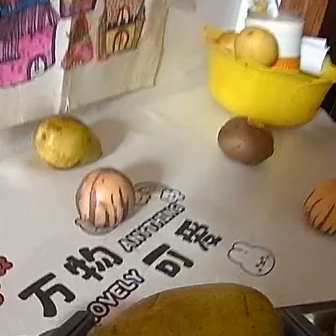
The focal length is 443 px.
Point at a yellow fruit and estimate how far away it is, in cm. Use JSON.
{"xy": [64, 141], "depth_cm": 38.8}
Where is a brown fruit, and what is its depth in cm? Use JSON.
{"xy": [246, 141], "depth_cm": 48.5}
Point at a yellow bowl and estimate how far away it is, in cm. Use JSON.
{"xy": [267, 92], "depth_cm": 55.3}
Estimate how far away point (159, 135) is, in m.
0.522
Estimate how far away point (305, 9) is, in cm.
64.6
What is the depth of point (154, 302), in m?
0.131
